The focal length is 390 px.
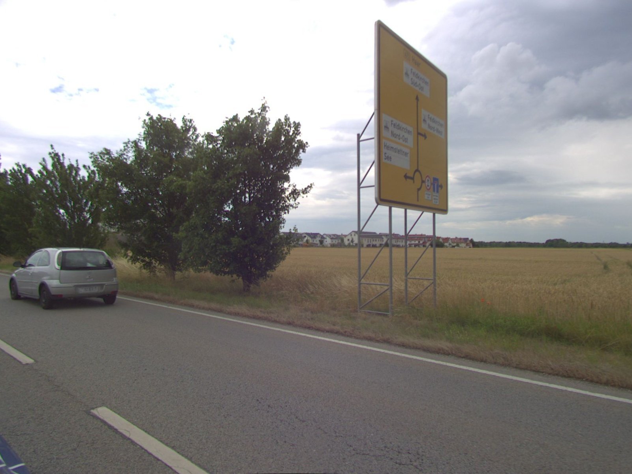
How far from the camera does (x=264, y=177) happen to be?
38.4 ft

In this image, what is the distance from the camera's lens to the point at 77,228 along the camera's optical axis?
20.8 metres

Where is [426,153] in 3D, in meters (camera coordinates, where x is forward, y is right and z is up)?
(9.29, 2.57, 1.89)

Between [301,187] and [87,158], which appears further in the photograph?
[87,158]

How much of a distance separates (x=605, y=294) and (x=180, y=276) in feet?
47.6

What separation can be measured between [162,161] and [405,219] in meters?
8.84

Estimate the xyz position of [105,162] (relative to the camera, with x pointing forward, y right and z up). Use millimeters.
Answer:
(14455, -7938, 2726)

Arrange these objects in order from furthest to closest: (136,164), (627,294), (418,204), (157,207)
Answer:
(157,207), (136,164), (627,294), (418,204)

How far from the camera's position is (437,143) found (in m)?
9.75

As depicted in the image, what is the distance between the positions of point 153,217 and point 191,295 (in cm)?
474

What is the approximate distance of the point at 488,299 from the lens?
1067 centimetres

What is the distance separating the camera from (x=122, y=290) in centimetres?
820

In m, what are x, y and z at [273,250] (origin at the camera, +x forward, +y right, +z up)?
(11.70, -1.28, -0.39)

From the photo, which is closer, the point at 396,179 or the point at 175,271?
the point at 396,179

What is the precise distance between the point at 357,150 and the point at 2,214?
28.9 metres

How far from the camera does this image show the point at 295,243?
12.6 meters

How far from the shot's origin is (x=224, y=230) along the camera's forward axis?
11506mm

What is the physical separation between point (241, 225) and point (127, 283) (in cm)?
385

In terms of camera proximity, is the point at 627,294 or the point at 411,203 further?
the point at 627,294

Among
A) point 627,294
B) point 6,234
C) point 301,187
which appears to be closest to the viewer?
point 627,294

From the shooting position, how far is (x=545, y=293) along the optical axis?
1055 cm

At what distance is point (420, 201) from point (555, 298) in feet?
13.5

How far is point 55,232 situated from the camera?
68.8ft
